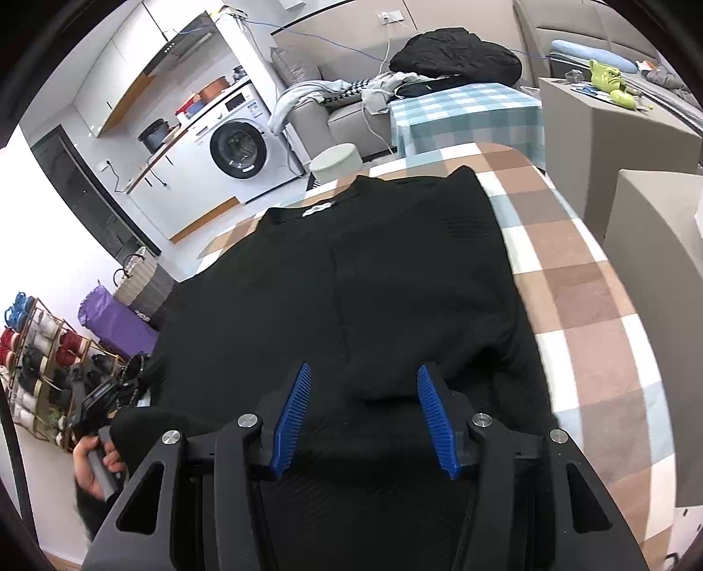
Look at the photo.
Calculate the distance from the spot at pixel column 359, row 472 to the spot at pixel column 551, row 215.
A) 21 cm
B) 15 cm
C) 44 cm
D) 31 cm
D)
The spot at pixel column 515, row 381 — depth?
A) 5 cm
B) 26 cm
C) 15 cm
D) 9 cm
C)
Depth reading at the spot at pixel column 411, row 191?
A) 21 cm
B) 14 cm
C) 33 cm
C)
